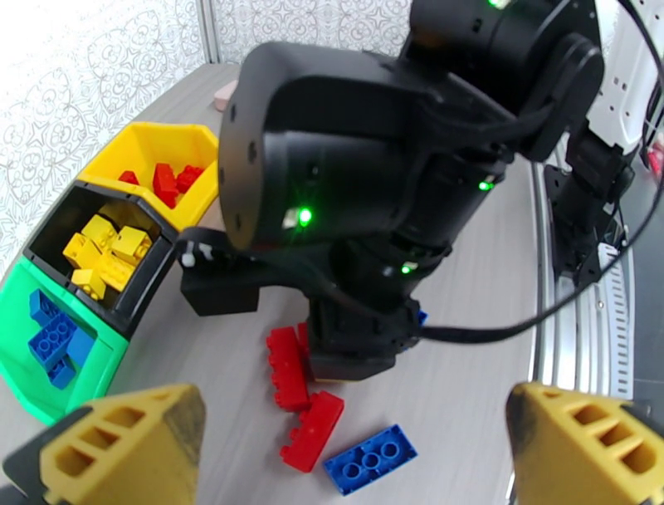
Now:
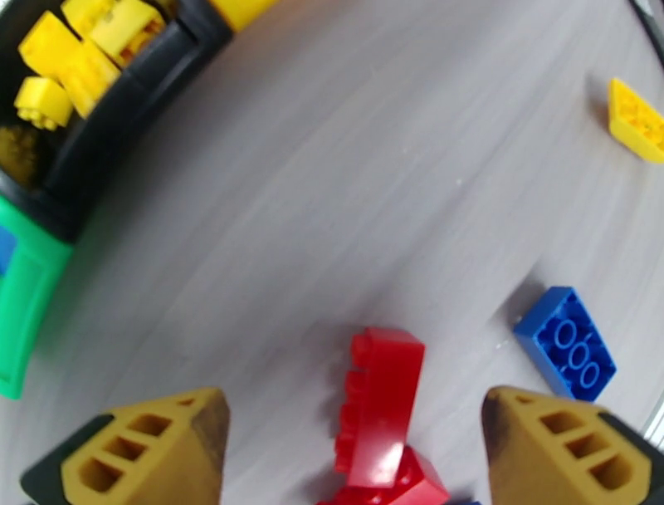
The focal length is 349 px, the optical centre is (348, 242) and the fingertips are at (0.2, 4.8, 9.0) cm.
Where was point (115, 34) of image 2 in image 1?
[128, 245]
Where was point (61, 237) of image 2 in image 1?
[123, 334]
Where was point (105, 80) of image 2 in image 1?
[124, 272]
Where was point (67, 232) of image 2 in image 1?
[126, 332]
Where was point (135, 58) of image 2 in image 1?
[141, 258]
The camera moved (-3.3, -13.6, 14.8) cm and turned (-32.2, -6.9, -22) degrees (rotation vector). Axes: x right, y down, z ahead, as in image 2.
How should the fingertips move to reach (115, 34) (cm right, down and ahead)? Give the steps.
Same point in image 1: (128, 245)
Lens distortion: too large to triangulate
Depth by eye ≈ 11.5 cm
Right of the camera ≈ -11.6 cm
Down from the camera ≈ -10.4 cm
Offset = (right, down, depth) - fingertips = (-11.6, -10.4, 11.5) - (0.2, 4.8, 9.0) = (-11.8, -15.2, 2.5) cm
Between the fingers? no
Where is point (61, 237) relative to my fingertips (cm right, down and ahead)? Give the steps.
Same point in image 1: (123, 334)
Lens distortion: small
Corrected for the turn = (123, 334) rotated by (32.2, 6.9, 22) degrees = (184, 51)
Disparity in y = 51 - 237 = -186 px
Pixels from centre = 51 - 242 = -191 px
Depth = (focal length * move down - pixels from centre * move ahead) / disparity = (349 * (-13.6) - (-191) * 14.8) / (-186) = (-4746.4 - (-2826.8)) / (-186) = -1919.6 / (-186) = 10.3 cm
Right of the camera ≈ -11.8 cm
Down from the camera ≈ -0.2 cm
Offset = (right, down, depth) - fingertips = (-11.8, -0.2, 10.3) - (0.2, 4.8, 9.0) = (-12.0, -5.0, 1.3) cm
Between the fingers? no
